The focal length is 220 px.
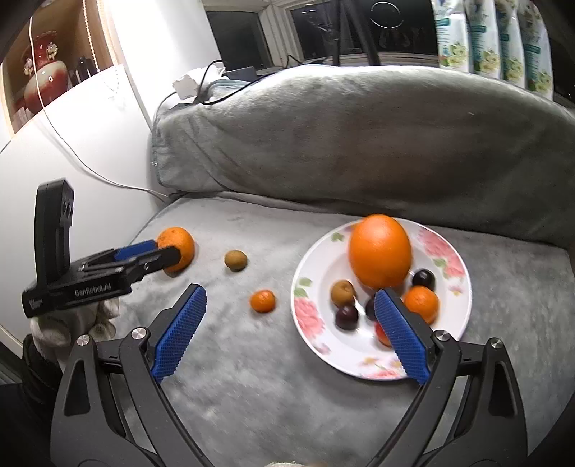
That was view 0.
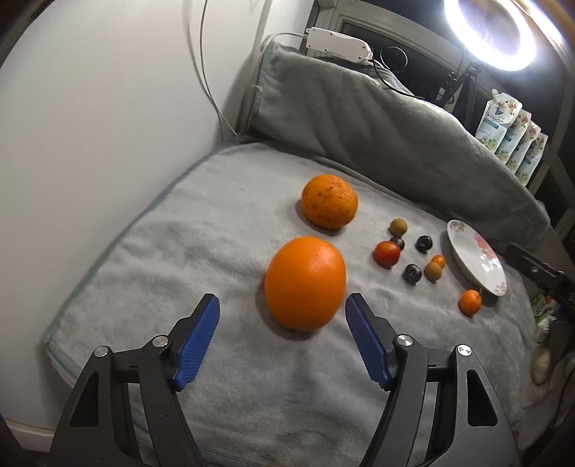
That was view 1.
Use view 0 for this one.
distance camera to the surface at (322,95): 210mm.
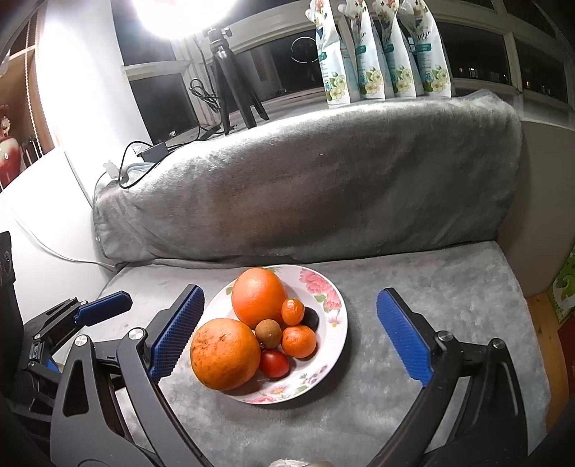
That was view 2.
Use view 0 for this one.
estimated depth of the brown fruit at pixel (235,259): 280mm.
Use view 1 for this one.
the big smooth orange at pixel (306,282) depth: 147mm.
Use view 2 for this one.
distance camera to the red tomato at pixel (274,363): 185mm.
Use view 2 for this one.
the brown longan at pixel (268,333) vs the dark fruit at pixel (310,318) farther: The dark fruit.
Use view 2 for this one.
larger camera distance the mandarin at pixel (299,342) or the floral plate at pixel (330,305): The floral plate.
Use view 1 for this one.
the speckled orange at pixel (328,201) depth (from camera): 248mm.
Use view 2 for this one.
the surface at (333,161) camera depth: 229mm.
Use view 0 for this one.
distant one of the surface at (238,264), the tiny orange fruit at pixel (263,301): The surface at (238,264).
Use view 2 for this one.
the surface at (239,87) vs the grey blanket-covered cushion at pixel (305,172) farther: The surface at (239,87).
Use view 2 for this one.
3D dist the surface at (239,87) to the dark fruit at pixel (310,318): 348mm.
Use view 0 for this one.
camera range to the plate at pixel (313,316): 195mm.
